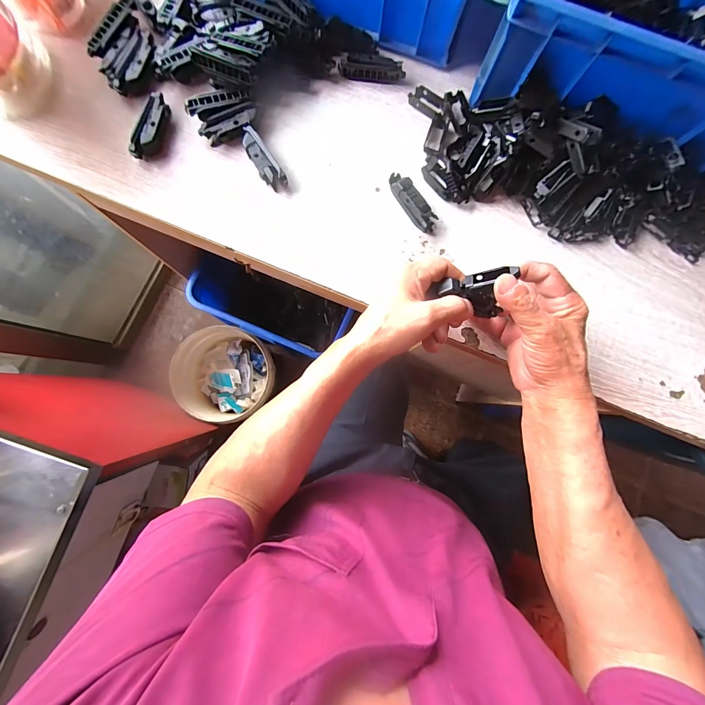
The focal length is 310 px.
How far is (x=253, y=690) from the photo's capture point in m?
0.15

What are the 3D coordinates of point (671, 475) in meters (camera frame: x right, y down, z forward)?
(1.201, 0.464, 1.184)

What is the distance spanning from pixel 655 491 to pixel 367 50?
1.56m

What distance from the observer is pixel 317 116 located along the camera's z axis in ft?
1.28

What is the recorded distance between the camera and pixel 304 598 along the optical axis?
0.21 metres

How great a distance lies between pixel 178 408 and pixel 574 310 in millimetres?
879

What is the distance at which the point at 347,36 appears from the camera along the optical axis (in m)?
0.38

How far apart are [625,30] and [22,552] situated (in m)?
0.91

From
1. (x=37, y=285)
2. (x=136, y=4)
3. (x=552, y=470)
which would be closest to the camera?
(x=552, y=470)

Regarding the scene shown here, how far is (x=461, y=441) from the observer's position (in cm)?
103.4

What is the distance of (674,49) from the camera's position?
28.2 cm

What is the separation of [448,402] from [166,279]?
3.582ft

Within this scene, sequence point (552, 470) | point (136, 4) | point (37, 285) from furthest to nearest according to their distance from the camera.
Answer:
1. point (37, 285)
2. point (136, 4)
3. point (552, 470)

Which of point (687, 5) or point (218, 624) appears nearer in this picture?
point (218, 624)

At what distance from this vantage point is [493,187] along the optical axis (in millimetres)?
379

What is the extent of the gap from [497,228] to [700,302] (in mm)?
269

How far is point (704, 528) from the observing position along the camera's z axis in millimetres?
1175

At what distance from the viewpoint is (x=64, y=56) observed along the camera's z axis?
0.37 metres

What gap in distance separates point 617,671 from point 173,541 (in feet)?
1.14

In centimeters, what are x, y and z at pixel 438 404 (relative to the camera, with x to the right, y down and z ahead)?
(31.7, 19.2, 115.7)

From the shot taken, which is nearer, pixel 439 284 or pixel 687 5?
pixel 439 284

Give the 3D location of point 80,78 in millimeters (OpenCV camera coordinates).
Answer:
(-328, -329, 378)

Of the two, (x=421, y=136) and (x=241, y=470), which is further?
(x=421, y=136)
